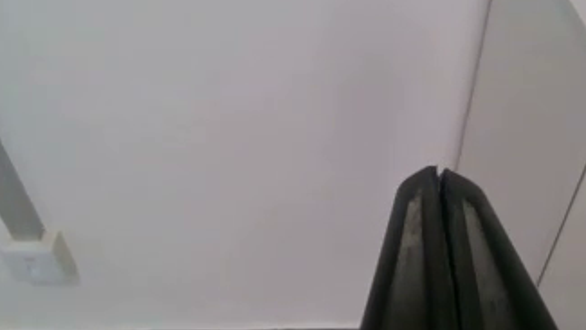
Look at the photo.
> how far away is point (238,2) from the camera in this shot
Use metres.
0.669m.
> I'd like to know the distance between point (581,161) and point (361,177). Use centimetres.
44.9cm.
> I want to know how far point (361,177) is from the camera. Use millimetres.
826mm.
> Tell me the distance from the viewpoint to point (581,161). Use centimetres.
39.0cm.
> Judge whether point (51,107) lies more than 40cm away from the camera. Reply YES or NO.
YES.
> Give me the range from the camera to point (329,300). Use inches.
40.5in.
